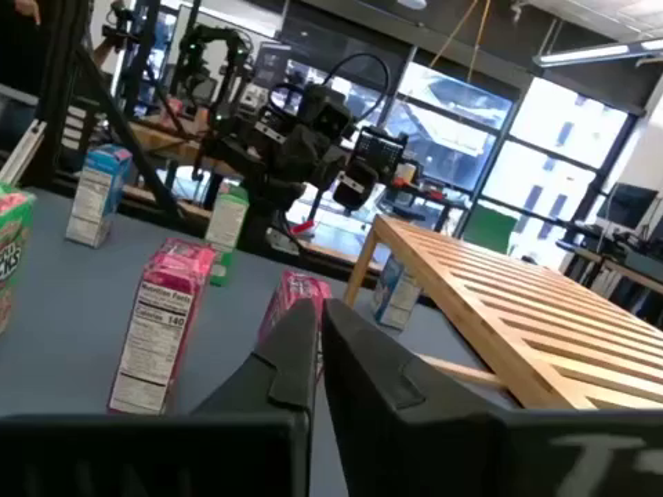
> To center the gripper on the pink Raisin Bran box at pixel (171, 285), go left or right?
Left
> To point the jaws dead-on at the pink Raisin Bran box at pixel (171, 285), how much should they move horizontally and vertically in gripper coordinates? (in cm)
8.2 centimetres left and 6.6 centimetres down
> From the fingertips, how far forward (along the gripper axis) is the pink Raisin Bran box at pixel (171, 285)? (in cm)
Approximately 16.9 centimetres
